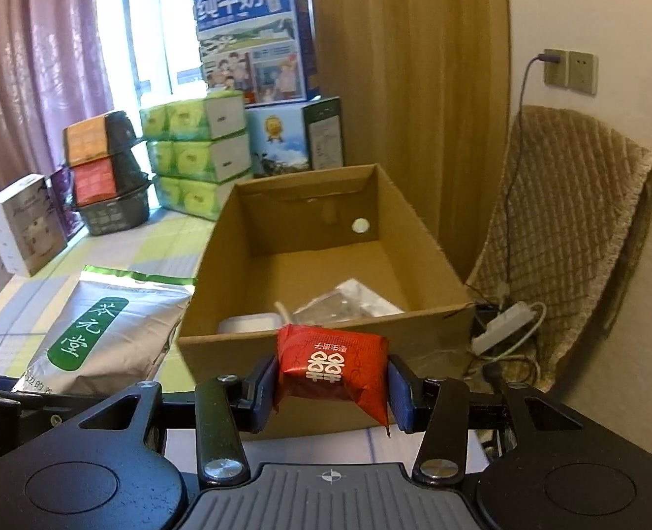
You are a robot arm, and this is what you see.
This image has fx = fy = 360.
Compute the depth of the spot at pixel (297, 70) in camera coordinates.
roughly 63.8 cm
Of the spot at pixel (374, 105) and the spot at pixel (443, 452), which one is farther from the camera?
the spot at pixel (374, 105)
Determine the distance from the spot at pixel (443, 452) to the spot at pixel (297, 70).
roughly 71.1 cm
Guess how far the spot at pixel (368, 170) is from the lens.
roughly 52.5 cm
